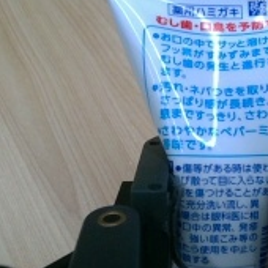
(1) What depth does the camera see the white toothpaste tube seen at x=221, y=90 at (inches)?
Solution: About 3 in.
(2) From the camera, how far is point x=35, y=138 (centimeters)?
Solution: About 21 cm.
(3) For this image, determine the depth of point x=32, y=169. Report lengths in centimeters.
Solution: About 21 cm.
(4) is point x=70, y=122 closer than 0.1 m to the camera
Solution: No.
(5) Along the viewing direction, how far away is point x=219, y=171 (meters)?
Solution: About 0.08 m.
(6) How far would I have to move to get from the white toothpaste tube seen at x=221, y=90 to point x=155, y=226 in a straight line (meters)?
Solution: About 0.03 m.
